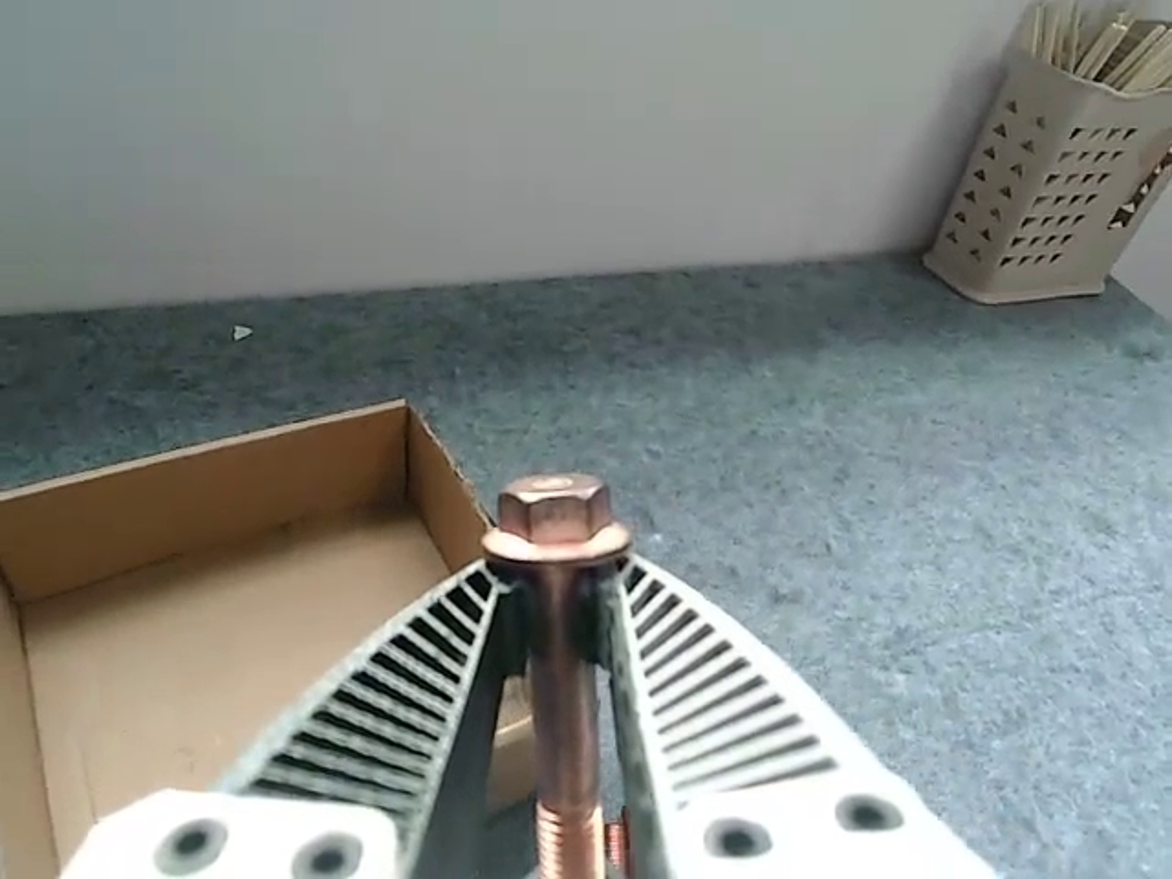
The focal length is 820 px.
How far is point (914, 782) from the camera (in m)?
0.300
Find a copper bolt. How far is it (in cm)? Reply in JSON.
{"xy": [555, 531], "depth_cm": 12.0}
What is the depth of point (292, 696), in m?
0.287
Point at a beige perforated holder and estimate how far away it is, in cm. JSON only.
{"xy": [1072, 158], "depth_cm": 53.3}
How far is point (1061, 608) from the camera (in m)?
0.382
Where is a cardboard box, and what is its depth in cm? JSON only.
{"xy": [220, 469], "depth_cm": 30.7}
